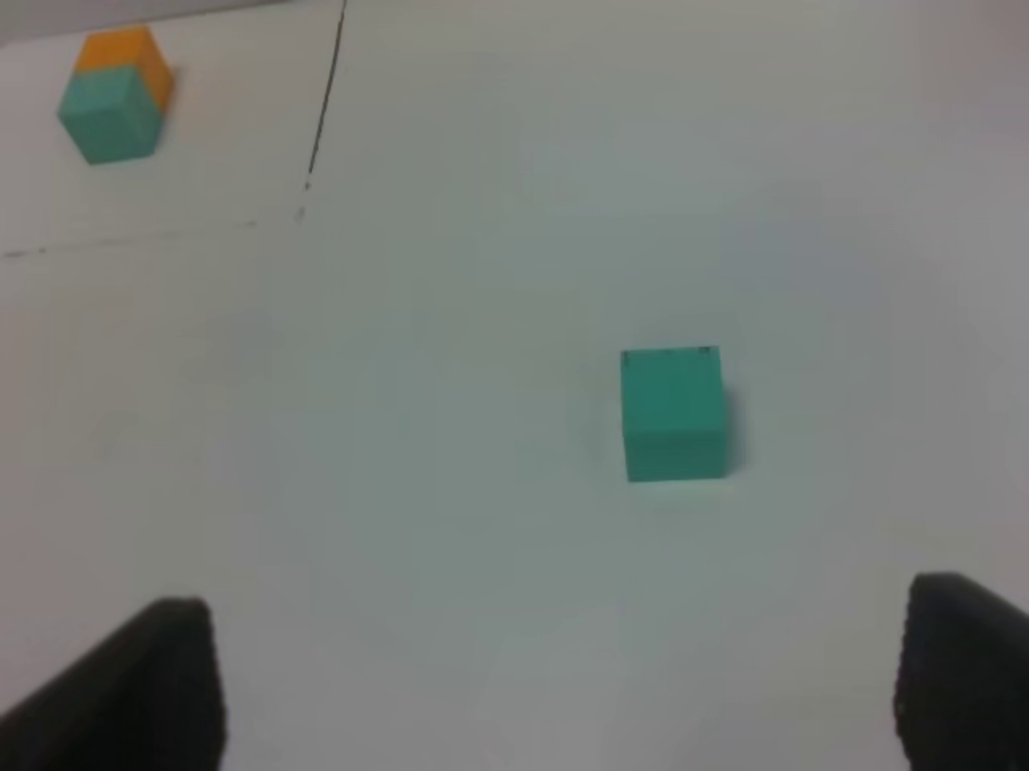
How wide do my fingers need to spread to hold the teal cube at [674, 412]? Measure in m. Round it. 0.04 metres
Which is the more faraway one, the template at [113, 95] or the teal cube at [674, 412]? the template
